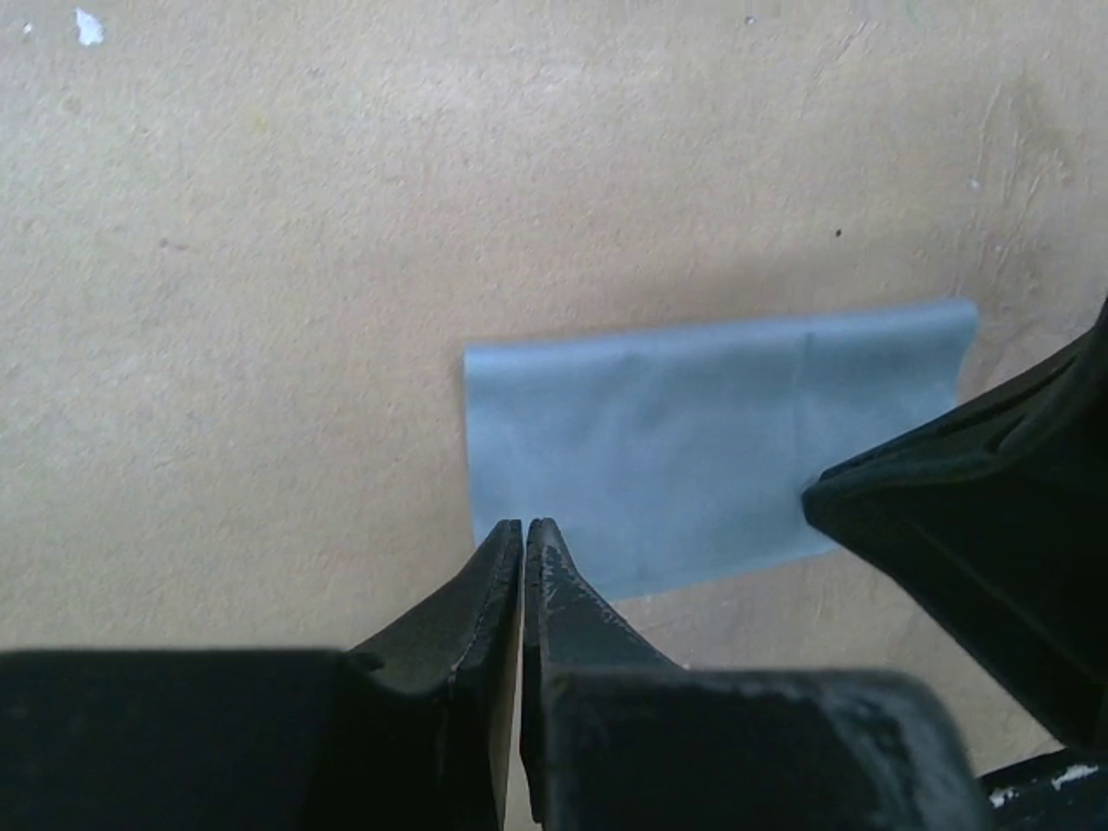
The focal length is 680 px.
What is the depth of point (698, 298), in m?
0.174
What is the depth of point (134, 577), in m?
0.148
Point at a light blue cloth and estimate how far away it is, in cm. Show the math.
Position in the image: (670, 445)
Opposite edges: (715, 325), (739, 571)
Size in the image = sqrt((739 - 715)^2 + (571 - 325)^2) = 247 px
Actual size ≈ 6.6 cm
Distance = focal length * actual size / size in the image = 680 * 6.6 / 247 = 18.2 cm
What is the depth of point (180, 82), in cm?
14.5
